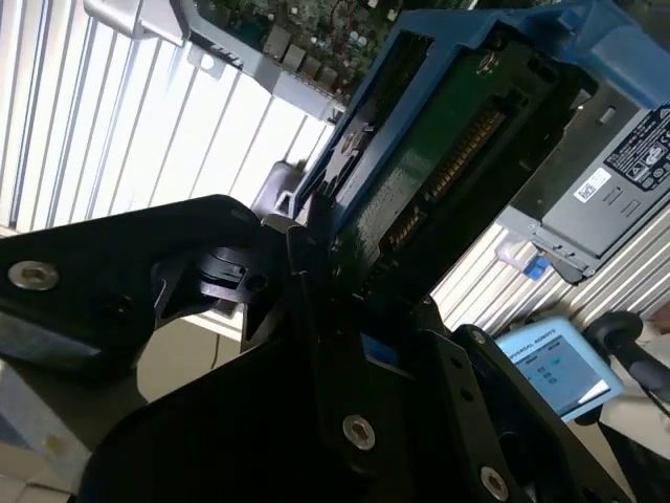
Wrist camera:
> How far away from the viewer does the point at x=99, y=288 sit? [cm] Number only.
7.1
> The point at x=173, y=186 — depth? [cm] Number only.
48.5
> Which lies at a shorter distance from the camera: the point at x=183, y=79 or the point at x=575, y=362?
point at x=183, y=79
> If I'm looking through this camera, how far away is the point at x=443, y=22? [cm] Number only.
12.4
